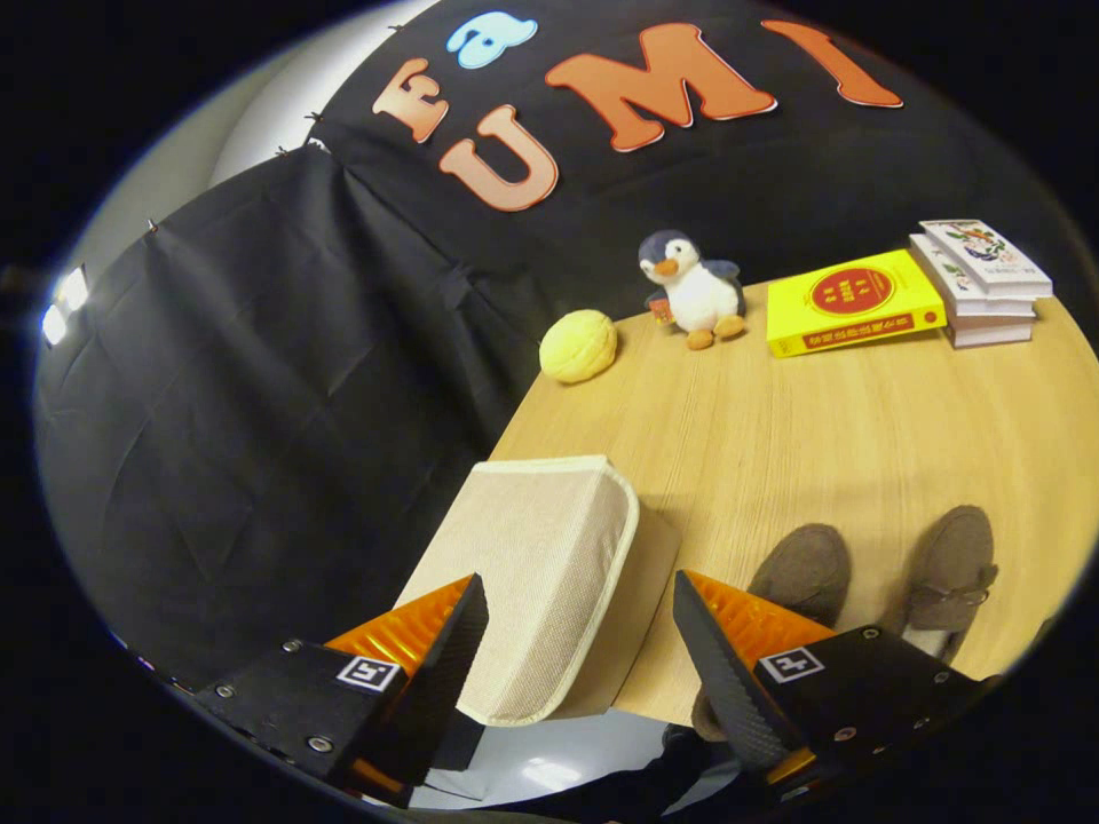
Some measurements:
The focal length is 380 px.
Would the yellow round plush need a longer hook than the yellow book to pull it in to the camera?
yes
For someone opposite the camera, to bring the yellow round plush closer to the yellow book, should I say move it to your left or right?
left
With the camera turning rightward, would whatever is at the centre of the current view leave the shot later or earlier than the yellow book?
earlier
